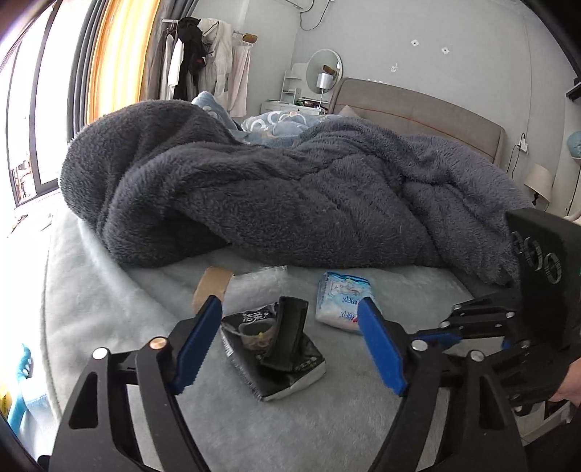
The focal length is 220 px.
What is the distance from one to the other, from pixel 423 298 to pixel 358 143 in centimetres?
27.5

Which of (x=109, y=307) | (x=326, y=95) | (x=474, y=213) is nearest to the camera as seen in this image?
(x=109, y=307)

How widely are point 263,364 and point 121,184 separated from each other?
0.193 meters

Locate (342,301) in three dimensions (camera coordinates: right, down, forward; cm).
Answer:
(4.7, 5.3, 18.4)

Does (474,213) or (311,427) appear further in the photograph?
(474,213)

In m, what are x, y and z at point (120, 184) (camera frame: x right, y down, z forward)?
(-0.155, -0.051, 0.158)

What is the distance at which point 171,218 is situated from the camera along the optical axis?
18.6cm

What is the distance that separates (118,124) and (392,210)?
35.4cm

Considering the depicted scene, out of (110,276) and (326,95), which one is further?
(326,95)

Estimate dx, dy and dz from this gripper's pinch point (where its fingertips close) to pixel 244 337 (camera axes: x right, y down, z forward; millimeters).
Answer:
(-31, 34, 16)

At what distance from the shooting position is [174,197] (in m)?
0.170

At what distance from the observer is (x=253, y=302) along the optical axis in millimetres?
168

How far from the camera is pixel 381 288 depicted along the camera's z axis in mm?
243

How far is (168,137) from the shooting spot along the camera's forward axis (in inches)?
8.39

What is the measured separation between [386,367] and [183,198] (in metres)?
0.187

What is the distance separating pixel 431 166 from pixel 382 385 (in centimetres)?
31.6

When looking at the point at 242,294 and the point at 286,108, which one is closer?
the point at 242,294

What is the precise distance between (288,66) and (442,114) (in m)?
1.772

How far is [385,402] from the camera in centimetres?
11.9

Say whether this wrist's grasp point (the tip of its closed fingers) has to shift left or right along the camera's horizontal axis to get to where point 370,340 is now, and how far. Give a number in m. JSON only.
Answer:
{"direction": "right", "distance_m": 0.040}

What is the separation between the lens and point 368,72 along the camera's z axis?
1.563 metres

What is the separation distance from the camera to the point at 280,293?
0.182 meters

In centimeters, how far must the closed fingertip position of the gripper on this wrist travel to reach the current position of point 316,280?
11.5

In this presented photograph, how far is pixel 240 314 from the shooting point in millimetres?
162

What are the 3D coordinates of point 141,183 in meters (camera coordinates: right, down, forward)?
(-0.124, -0.048, 0.154)

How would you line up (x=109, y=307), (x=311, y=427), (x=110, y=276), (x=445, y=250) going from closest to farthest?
(x=311, y=427)
(x=109, y=307)
(x=110, y=276)
(x=445, y=250)

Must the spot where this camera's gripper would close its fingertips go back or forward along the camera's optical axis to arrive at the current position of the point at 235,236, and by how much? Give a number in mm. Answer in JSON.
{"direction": "forward", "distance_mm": 72}
